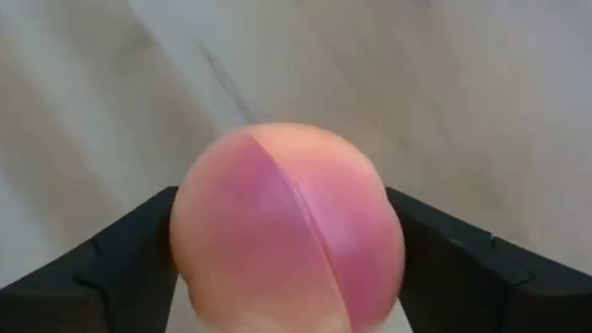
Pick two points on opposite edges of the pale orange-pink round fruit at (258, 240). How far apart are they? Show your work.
Physical span: about 4.8 cm
Endpoints: (171, 240), (402, 240)
Span in pixels = 402 - 171 = 231 px
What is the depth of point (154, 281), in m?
0.079
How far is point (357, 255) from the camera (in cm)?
7.6
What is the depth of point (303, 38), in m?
0.124
